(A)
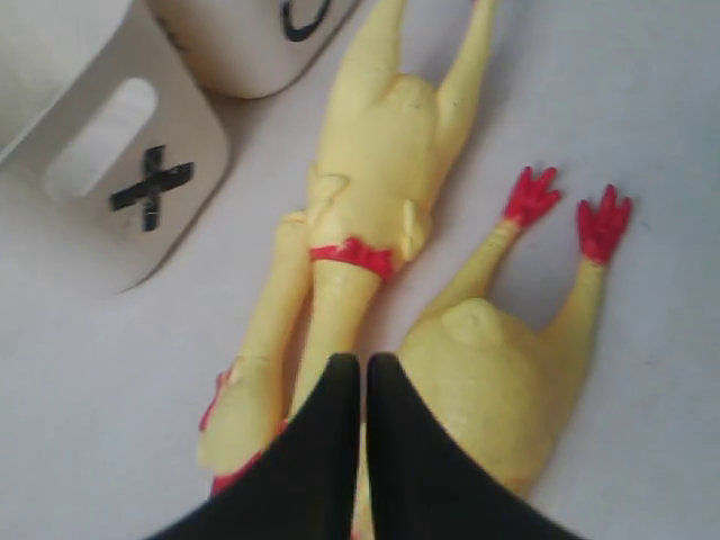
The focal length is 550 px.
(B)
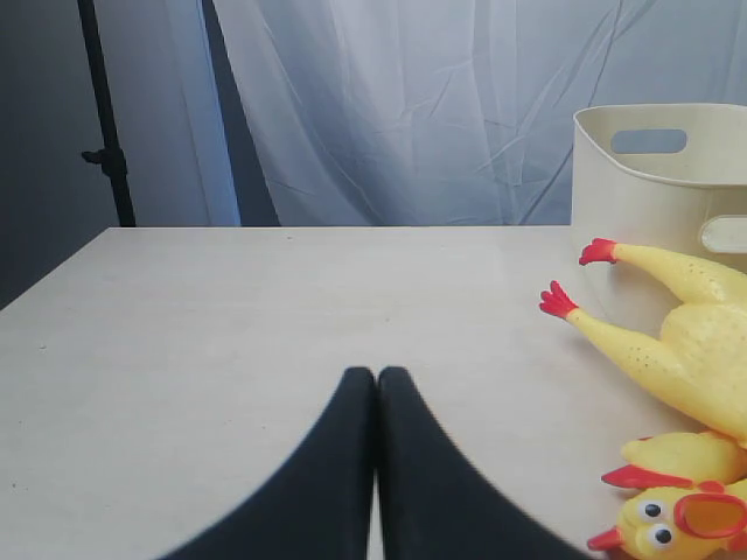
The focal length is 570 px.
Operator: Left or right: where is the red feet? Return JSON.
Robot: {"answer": "right"}
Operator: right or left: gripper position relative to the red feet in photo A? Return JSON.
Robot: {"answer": "left"}
